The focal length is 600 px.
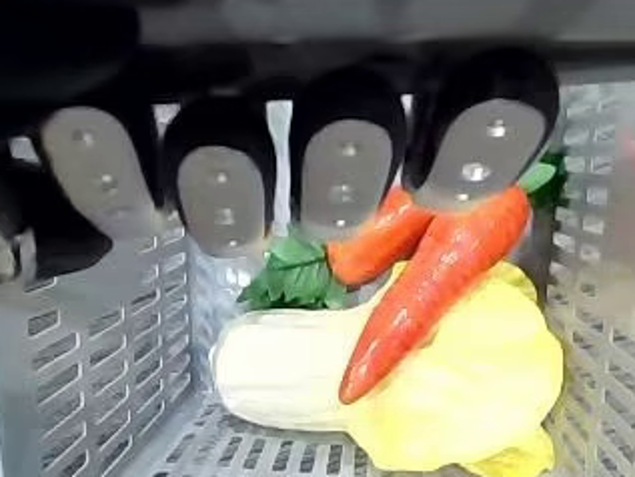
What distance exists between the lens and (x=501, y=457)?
0.302 m

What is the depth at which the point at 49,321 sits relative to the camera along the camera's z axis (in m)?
0.225

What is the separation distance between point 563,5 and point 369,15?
0.063 ft

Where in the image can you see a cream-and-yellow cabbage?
(457, 389)

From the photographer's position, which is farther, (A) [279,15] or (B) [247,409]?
(B) [247,409]

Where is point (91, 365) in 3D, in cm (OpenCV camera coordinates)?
(-9.9, 5.6, 25.2)

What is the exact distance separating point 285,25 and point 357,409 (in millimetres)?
273

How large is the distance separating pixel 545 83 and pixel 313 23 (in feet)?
0.088

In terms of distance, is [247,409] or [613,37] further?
[247,409]

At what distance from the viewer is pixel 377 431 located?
1.009 ft

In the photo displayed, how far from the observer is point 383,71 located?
0.250ft

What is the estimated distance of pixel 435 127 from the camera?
7.9cm

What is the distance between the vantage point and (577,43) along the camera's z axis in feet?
0.236

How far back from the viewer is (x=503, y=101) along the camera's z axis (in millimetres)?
72

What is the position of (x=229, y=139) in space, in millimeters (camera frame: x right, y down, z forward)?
(-11, -12, 75)

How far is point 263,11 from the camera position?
0.068m
